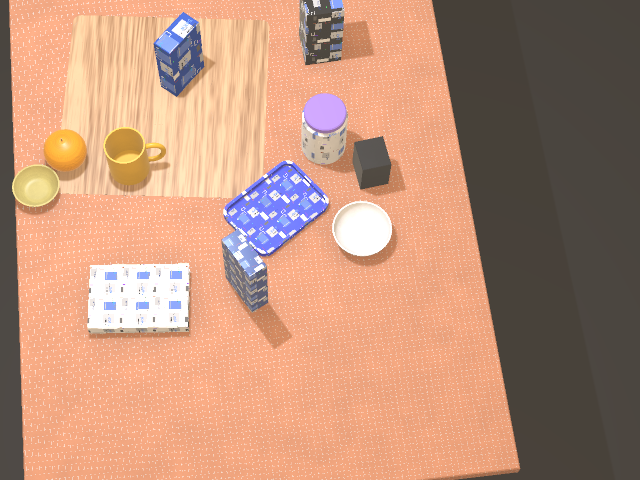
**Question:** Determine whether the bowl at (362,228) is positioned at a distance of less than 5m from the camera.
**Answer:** Yes.

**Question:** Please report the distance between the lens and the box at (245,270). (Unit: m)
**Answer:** Around 2.23m.

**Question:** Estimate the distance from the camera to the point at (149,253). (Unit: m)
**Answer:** Around 2.44m.

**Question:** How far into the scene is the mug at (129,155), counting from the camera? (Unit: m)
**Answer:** Around 2.51m.

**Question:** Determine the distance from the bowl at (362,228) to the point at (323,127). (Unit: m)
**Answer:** Around 0.21m.

